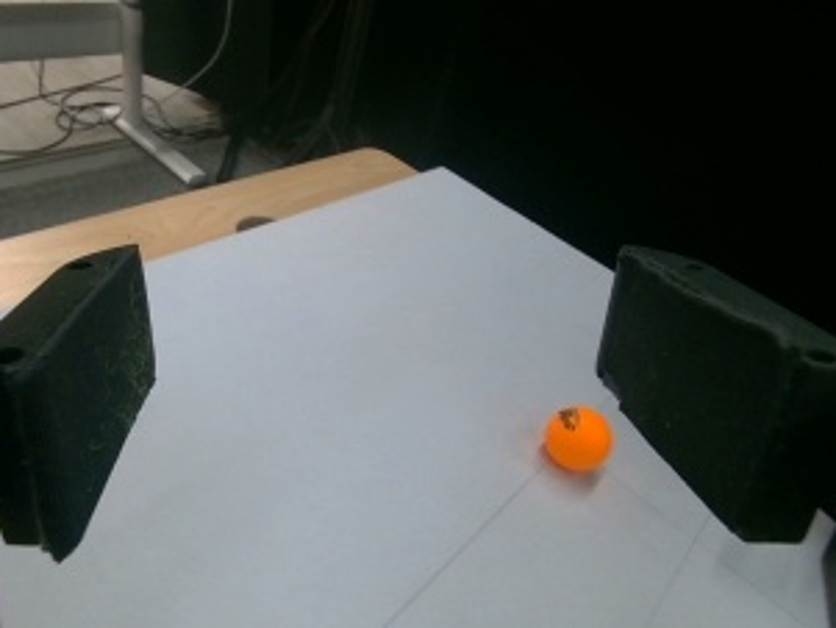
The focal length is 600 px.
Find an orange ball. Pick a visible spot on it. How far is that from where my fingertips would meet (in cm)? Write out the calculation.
Where the fingertips would meet: pixel (364, 307), depth ≈ 10.8 cm
Orange ball: pixel (579, 434), depth ≈ 36.5 cm
Ahead = object depth − fingertip depth = 36.5 − 10.8 = 25.7 cm
Right of the fingertips ≈ 14.1 cm
Down from the fingertips ≈ 6.6 cm
Total distance = √(ahead² + right² + down²) = √(25.7² + 14.1² + 6.6²) = 30.0 cm
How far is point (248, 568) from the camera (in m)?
0.294
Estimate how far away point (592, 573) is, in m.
0.334
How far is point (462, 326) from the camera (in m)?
0.478
